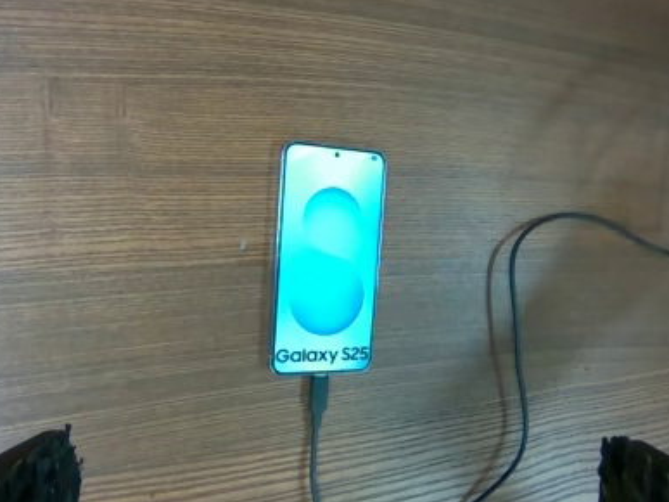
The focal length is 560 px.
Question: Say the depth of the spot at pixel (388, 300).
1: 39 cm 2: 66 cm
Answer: 1

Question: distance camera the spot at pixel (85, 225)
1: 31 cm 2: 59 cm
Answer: 1

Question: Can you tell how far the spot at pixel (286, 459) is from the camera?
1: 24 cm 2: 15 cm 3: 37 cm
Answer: 3

